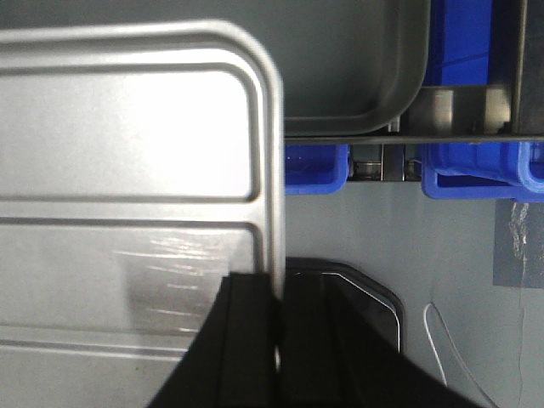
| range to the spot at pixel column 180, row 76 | 123 mm |
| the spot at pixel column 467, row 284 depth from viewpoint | 911 mm |
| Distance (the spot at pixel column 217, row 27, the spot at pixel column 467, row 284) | 942 mm |
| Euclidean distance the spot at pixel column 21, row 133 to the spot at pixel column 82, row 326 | 68 mm |
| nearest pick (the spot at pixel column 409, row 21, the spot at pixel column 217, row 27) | the spot at pixel column 217, row 27 |
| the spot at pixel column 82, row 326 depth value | 147 mm |
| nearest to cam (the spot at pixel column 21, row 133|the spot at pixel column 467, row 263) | the spot at pixel column 21, row 133 |
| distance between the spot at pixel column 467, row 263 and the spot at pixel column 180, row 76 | 932 mm |
